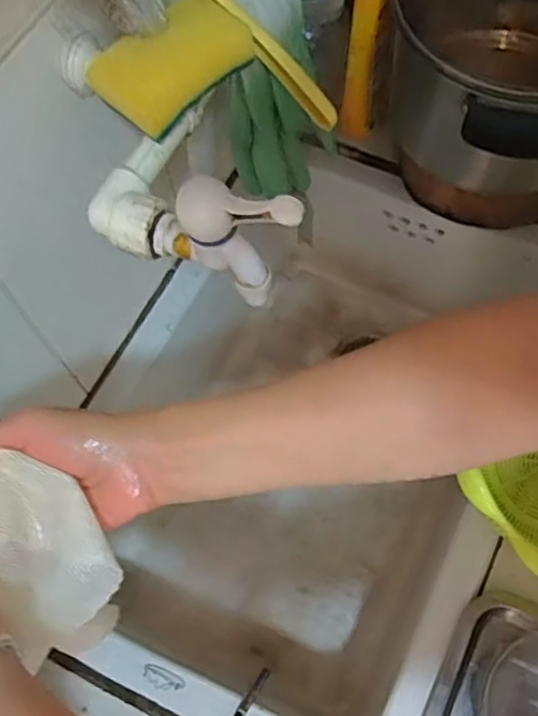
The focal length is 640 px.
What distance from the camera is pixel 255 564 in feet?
2.358

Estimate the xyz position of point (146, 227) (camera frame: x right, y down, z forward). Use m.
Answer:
(-0.073, -0.076, 0.406)

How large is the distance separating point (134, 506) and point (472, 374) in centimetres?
19.9

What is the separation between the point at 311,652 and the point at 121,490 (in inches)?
16.15

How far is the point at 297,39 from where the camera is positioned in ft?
1.700

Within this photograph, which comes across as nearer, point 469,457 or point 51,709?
point 51,709

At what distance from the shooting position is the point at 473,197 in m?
0.645

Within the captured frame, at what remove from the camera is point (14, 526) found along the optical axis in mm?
356

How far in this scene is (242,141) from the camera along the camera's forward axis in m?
0.532

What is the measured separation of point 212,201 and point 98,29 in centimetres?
18.7

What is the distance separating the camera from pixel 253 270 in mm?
404

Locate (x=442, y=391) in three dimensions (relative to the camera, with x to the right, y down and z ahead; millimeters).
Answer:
(85, 17, 313)

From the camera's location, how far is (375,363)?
328 millimetres

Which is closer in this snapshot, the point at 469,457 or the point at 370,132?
the point at 469,457

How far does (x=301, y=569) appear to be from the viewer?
71.1 centimetres

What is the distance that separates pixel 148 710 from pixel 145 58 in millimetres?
479

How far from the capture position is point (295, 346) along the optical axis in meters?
0.854

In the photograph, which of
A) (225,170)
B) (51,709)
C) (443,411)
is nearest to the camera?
(51,709)

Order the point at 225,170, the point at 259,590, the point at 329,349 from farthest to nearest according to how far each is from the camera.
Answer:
the point at 329,349 → the point at 259,590 → the point at 225,170

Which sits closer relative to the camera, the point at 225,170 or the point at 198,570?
the point at 225,170

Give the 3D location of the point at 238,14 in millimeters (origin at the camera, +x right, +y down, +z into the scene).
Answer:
(-19, -221, 457)

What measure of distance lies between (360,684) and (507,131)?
0.546m

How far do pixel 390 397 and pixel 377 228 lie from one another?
1.580ft
